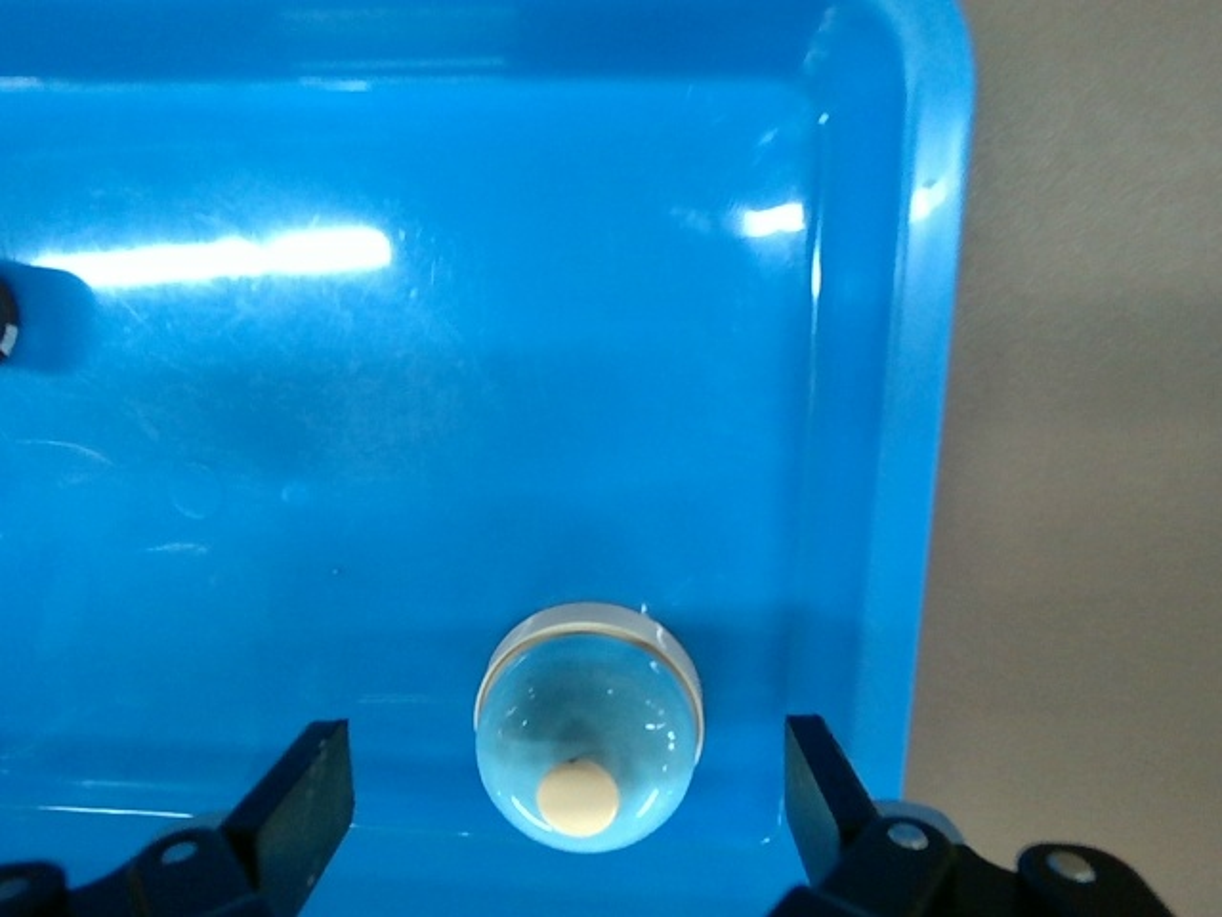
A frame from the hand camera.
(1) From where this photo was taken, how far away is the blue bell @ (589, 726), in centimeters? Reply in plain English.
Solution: From where the picture was taken, the blue bell @ (589, 726) is about 17.8 centimeters away.
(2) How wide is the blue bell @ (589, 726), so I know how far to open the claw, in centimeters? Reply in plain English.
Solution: To fit around the blue bell @ (589, 726), the fingers should spread 6.0 centimeters.
